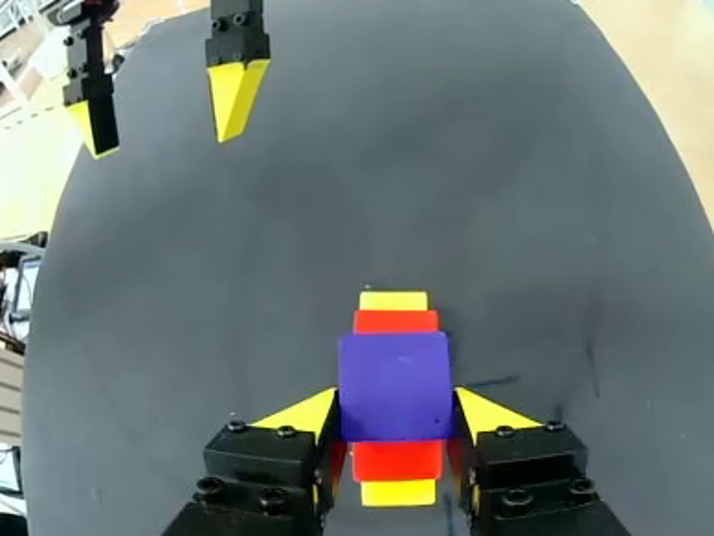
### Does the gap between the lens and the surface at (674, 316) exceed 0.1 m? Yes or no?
Yes

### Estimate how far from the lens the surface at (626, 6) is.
1.721 m

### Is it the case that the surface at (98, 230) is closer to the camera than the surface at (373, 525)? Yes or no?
No

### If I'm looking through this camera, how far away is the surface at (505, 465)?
0.071 m

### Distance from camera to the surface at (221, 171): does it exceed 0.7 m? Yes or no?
No

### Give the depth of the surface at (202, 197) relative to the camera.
0.316 m

